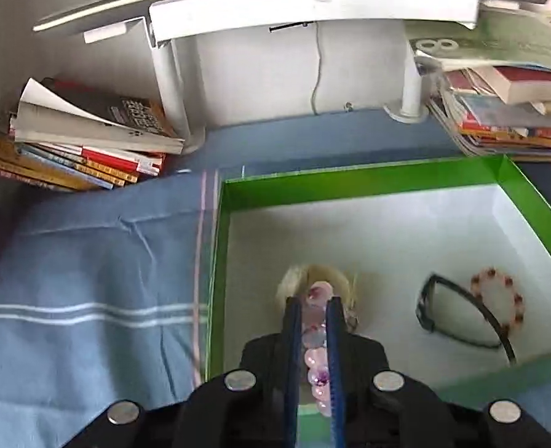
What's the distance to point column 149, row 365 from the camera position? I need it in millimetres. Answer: 280
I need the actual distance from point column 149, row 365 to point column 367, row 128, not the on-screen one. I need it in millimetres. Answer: 426
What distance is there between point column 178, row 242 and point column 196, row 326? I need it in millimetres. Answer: 108
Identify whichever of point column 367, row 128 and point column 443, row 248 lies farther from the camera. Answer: point column 367, row 128
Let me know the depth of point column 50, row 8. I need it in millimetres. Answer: 423
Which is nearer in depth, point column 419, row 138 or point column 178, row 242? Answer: point column 178, row 242
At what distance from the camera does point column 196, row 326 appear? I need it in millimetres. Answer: 303
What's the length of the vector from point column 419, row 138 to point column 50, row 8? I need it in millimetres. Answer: 583
